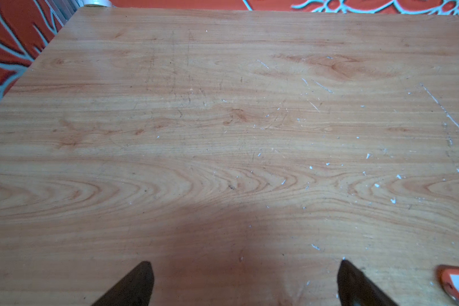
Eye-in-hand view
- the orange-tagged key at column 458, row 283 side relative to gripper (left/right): right
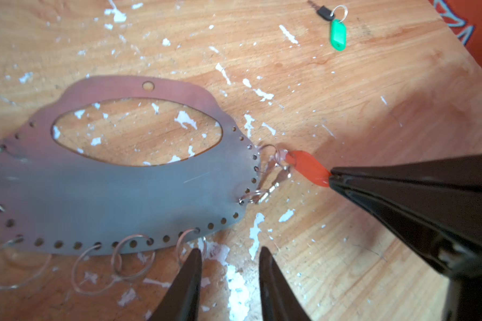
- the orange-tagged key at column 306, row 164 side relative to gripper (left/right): right
